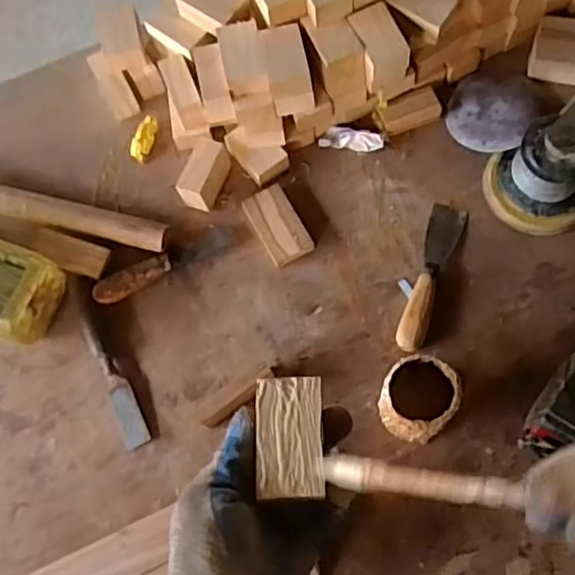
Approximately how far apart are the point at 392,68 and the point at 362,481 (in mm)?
438

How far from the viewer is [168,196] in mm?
711

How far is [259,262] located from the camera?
2.233 ft

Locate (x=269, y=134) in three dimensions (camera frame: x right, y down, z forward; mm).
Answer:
(-18, -159, 674)

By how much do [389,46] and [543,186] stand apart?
209 mm

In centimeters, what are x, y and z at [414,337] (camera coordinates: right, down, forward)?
(12.5, 5.0, 61.8)

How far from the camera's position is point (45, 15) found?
1609 millimetres

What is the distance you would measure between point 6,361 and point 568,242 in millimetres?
594

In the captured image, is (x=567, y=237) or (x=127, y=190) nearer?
(x=567, y=237)

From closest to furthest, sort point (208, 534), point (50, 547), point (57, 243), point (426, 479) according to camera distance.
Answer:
1. point (426, 479)
2. point (208, 534)
3. point (50, 547)
4. point (57, 243)

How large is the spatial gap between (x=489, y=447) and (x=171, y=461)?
310 millimetres

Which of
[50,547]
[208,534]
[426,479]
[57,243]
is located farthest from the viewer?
[57,243]

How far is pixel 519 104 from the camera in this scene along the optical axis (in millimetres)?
692

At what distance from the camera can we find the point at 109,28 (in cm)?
68.8

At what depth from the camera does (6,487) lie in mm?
630

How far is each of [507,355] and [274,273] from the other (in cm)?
25.2

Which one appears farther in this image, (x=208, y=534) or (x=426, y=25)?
(x=426, y=25)

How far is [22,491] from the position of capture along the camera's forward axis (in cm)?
62.8

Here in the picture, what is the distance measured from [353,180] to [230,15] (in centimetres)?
20.5

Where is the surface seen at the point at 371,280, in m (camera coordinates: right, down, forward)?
(0.088, -0.007, 0.666)

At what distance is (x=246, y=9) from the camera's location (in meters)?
0.652

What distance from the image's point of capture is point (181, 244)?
676mm

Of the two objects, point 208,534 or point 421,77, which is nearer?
point 208,534
